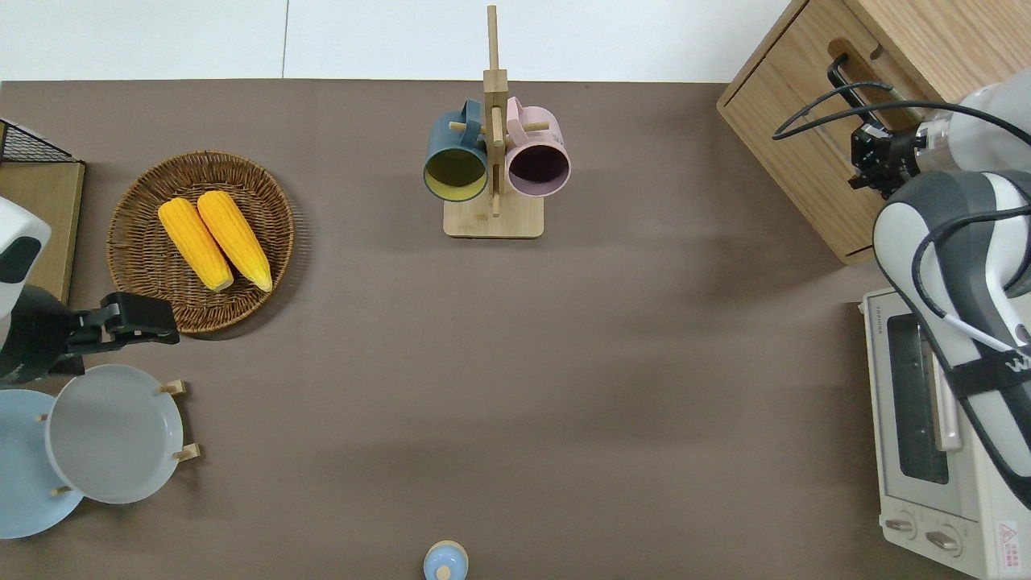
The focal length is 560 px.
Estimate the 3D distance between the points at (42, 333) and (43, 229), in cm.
7.9
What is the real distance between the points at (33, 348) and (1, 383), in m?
0.032
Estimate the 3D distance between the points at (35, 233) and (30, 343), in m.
0.081
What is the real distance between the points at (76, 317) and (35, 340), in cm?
4.0
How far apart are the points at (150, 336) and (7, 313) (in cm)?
12.8
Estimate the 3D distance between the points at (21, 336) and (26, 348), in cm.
1.0
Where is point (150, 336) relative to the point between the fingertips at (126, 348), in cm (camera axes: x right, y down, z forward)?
5.3, -1.5, -4.7
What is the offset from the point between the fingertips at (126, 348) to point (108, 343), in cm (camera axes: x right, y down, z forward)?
3.6, -1.1, -7.2
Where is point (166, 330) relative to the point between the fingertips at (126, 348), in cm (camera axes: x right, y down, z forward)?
6.8, -2.0, -4.9
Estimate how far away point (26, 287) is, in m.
0.389
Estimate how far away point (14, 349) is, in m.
0.365
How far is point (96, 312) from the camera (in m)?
0.426
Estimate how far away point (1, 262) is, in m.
0.336
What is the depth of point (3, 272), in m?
0.340
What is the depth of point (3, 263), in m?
0.338
